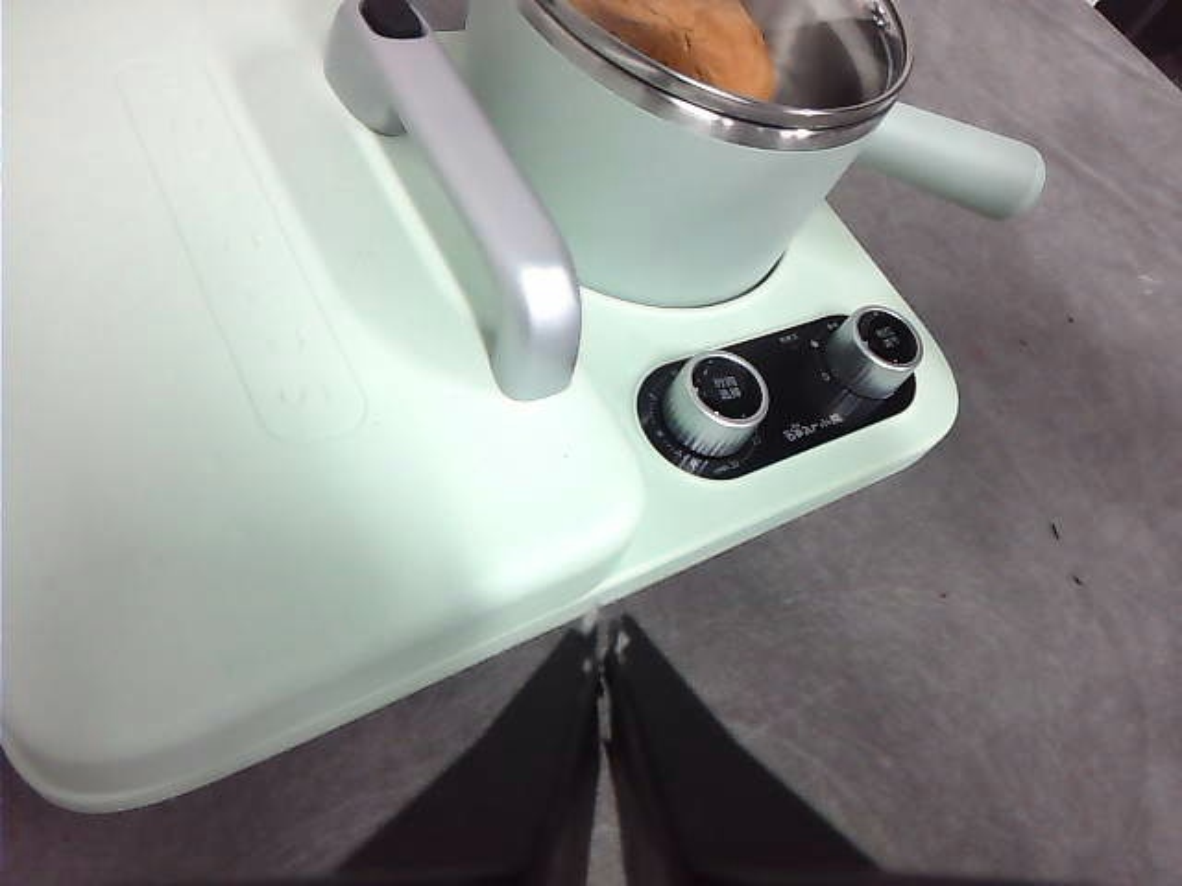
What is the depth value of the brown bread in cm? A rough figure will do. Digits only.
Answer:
30
